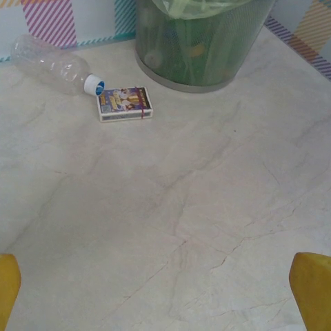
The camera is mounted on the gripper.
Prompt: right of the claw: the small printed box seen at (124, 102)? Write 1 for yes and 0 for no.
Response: 0

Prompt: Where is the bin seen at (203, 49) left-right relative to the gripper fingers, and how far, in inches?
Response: Something like 3.2 in right.

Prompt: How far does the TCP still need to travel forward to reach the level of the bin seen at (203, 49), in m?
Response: 0.395 m along the approach axis.

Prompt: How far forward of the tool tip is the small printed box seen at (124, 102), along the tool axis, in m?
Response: Roughly 0.380 m ahead of the tips.

